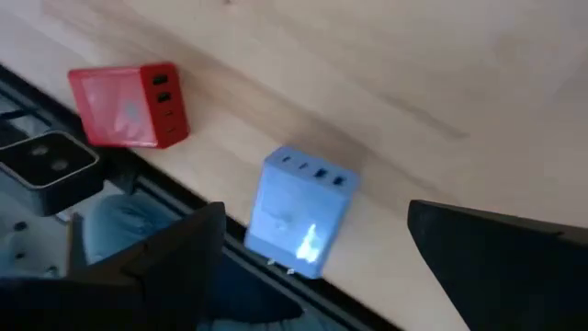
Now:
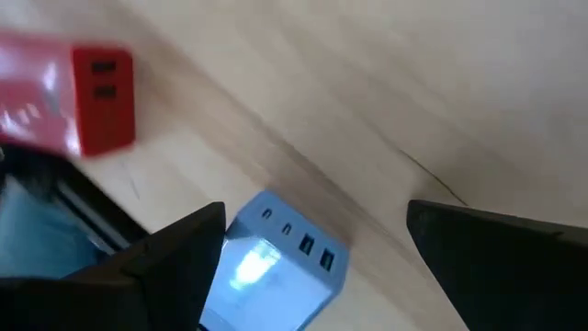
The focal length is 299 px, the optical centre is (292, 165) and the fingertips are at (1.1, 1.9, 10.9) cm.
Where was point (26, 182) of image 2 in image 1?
[116, 180]
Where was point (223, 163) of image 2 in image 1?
[258, 135]
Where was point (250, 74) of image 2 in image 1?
[269, 64]
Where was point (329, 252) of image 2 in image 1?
[341, 178]
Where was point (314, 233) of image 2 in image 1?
[328, 167]
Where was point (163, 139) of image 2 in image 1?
[210, 125]
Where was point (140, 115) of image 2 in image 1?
[189, 111]
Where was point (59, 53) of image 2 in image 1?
[131, 75]
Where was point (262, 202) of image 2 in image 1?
[282, 153]
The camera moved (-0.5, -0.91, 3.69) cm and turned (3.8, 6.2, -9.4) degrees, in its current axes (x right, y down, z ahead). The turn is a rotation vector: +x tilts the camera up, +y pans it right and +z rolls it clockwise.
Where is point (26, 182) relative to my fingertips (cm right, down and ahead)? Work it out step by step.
Match in image 1: (116, 180)
Lens distortion: small
Corrected for the turn = (116, 180) rotated by (-3.8, -6.2, 9.4) degrees = (67, 168)
Shift in x = 67 − 26 = 41 px
Pixels from centre = 67 − 292 = -225 px
Depth = (focal length × move right − pixels from centre × move ahead) ÷ shift = (299 × (-0.5) − (-225) × 3.69) ÷ 41 = (-149.5 − (-830.25)) ÷ 41 = 680.75 ÷ 41 = 16.6 cm
Right of the camera ≈ -15.0 cm
Down from the camera ≈ 1.0 cm
Offset = (right, down, depth) − fingertips = (-15.0, 1.0, 16.6) − (1.1, 1.9, 10.9) = (-16.1, -0.9, 5.7) cm
Is that point where the fingertips would close? no
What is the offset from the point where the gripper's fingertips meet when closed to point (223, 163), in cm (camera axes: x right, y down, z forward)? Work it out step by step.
Match in image 1: (258, 135)
Lens distortion: small
Corrected for the turn = (258, 135) rotated by (-3.8, -6.2, 9.4) degrees = (229, 147)
Shift in y = 147 − 163 = -16 px
Pixels from centre = 147 − 165 = -18 px
Depth = (focal length × move down − pixels from centre × move ahead) ÷ shift = (299 × (-0.91) − (-18) × 3.69) ÷ (-16) = (-272.09 − (-66.42)) ÷ (-16) = -205.67 ÷ (-16) = 12.9 cm
Right of the camera = (x − centre x) × depth ÷ focal length = (223 − 292) × 12.9 ÷ 299 = -3.0 cm
Down from the camera = (y − centre y) × depth ÷ focal length = (163 − 165) × 12.9 ÷ 299 = -0.1 cm
Offset = (right, down, depth) − fingertips = (-3.0, -0.1, 12.9) − (1.1, 1.9, 10.9) = (-4.1, -2.0, 2.0) cm
Is that point where the fingertips would close? no
